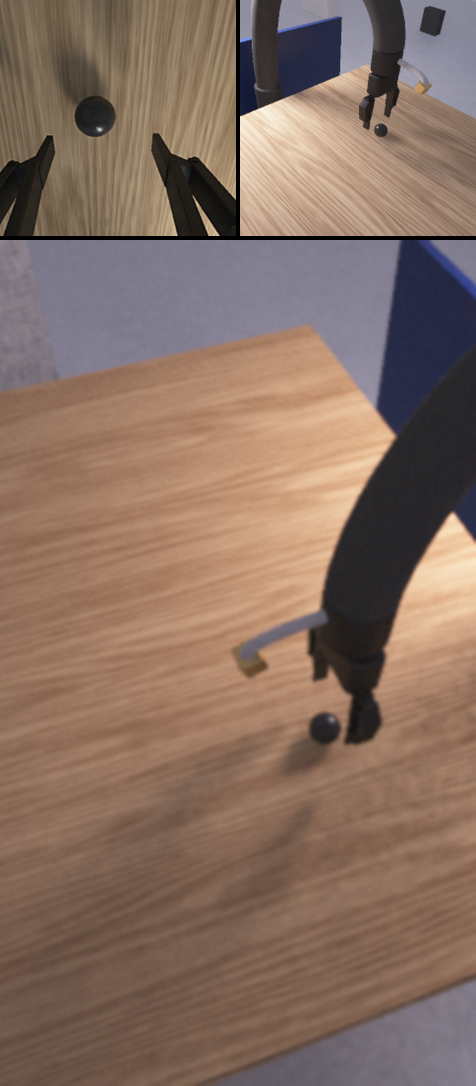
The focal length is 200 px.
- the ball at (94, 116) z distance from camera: 6.9 inches
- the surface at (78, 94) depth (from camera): 8.1 inches
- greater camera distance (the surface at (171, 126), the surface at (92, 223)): The surface at (92, 223)
